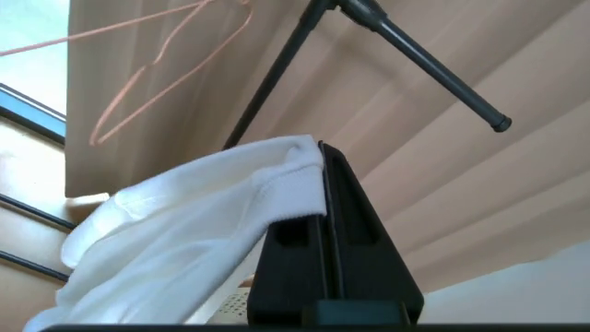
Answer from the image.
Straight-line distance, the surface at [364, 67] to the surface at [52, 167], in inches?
49.6 in
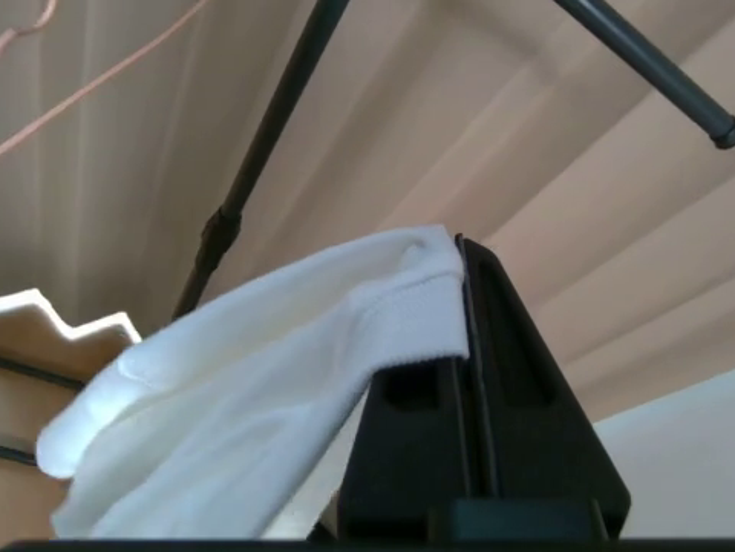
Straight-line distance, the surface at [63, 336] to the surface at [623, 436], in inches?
51.7 in
